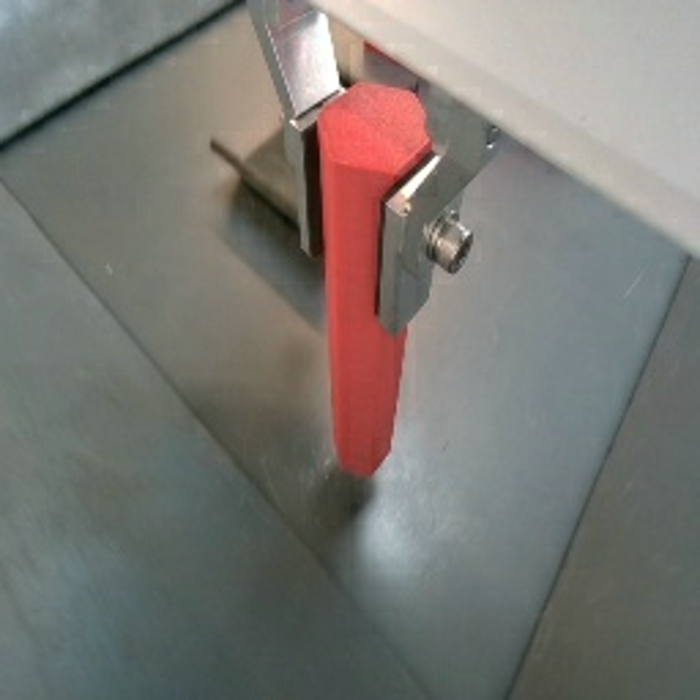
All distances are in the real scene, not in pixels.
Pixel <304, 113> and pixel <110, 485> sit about 6.0 inches from each other.
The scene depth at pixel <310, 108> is 5.1 inches.
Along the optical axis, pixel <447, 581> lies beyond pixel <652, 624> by 1.9 inches.
